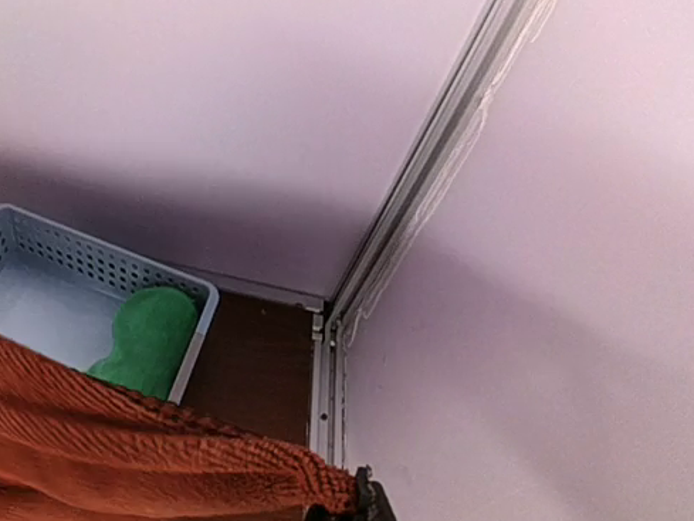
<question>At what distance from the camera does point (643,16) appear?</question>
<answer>0.219 meters.</answer>
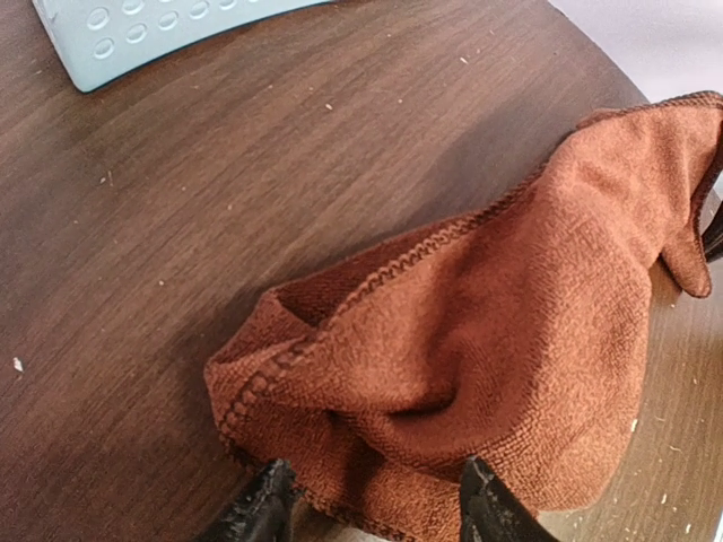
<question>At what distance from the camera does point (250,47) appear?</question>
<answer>0.153 meters.</answer>
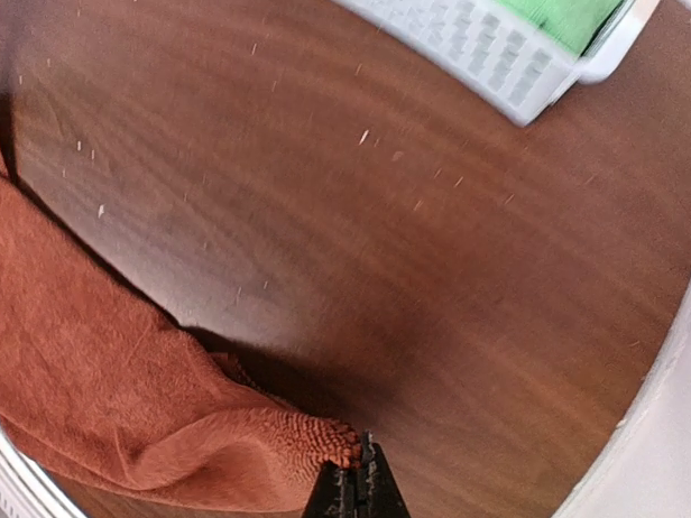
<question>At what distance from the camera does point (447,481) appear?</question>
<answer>0.204 meters.</answer>
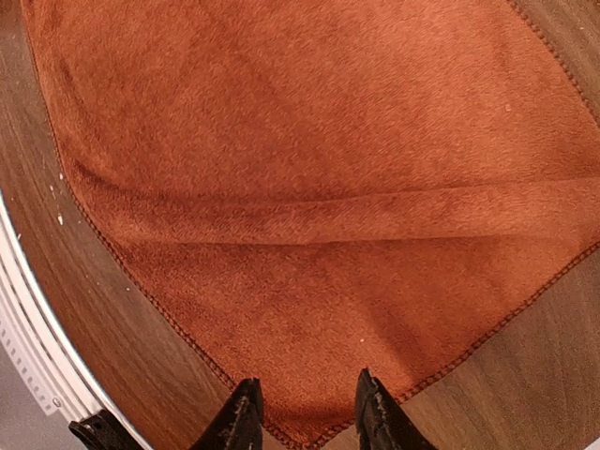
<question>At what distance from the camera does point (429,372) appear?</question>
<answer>0.153 meters.</answer>
